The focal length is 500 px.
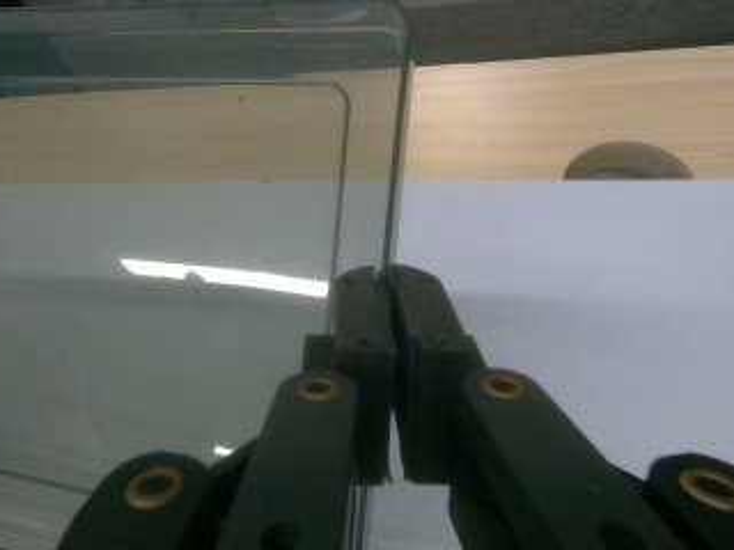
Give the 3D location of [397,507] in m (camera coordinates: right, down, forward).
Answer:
(0.009, 0.070, 0.149)

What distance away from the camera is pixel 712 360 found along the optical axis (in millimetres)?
156

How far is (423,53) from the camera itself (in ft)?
4.18

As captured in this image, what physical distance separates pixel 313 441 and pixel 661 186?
0.18m

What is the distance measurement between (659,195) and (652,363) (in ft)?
0.21

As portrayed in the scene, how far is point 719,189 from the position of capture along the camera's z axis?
0.605 feet

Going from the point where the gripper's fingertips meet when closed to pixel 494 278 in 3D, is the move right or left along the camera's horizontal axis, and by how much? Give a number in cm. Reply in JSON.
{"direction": "right", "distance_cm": 4.3}

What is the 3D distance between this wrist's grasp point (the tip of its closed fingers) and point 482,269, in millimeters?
82

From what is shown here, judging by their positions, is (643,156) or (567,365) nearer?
(567,365)

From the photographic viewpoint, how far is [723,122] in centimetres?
22.4

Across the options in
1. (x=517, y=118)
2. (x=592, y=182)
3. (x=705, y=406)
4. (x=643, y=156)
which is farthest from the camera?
(x=517, y=118)

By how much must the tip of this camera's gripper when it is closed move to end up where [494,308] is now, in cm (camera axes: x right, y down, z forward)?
(4.1, 0.5, 6.3)

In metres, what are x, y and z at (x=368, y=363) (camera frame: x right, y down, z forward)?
(0.000, 0.014, 0.081)

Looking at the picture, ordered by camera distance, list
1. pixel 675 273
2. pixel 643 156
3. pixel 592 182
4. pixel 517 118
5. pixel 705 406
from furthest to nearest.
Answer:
pixel 517 118 → pixel 643 156 → pixel 592 182 → pixel 675 273 → pixel 705 406

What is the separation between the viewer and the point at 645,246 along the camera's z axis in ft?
0.58

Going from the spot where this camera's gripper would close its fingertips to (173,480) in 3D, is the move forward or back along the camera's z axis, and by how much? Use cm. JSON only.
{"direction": "back", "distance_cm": 5.5}

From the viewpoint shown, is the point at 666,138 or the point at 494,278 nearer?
the point at 494,278

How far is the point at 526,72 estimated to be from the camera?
259 millimetres

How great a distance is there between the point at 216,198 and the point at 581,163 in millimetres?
163

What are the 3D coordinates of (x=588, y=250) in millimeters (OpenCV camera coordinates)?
(78, -9, 181)

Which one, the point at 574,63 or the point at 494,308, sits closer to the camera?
the point at 494,308

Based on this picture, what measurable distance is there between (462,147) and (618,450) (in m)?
0.15

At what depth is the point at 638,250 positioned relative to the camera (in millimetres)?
178

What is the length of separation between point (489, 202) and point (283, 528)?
168 mm

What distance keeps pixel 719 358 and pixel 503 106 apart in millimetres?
149

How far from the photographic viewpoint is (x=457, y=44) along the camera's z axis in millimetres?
1266

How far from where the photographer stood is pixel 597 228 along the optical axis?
185mm
